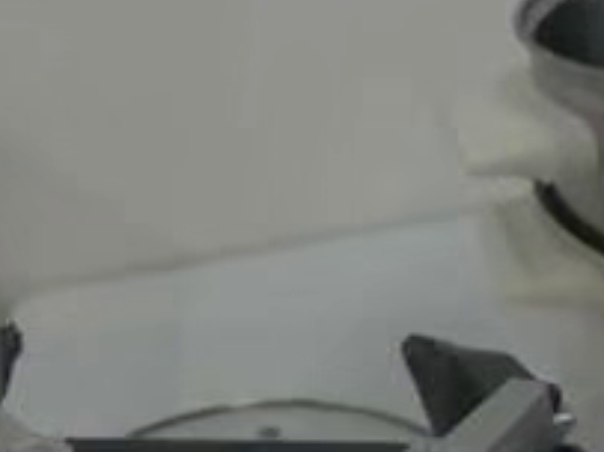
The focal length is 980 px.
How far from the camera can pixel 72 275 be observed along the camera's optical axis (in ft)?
2.567

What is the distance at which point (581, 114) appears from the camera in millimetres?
373

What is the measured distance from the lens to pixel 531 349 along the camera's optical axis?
0.598 meters

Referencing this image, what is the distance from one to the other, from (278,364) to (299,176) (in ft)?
0.595

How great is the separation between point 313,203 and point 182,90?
13.3 cm

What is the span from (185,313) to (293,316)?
0.269 feet

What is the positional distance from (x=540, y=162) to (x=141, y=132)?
427mm

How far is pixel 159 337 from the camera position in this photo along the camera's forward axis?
2.235ft

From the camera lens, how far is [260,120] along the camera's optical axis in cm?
74.4

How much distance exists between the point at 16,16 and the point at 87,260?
0.660ft

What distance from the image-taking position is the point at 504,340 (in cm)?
61.1

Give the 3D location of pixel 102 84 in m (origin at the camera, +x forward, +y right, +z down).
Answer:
(0.732, -0.153, -0.107)

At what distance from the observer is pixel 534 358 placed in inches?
23.23

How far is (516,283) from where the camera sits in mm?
419

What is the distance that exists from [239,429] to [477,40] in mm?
337

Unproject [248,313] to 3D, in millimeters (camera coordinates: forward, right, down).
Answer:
(691, -39, 60)

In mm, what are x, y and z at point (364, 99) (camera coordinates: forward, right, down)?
(740, 45, -95)

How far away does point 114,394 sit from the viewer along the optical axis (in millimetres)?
629
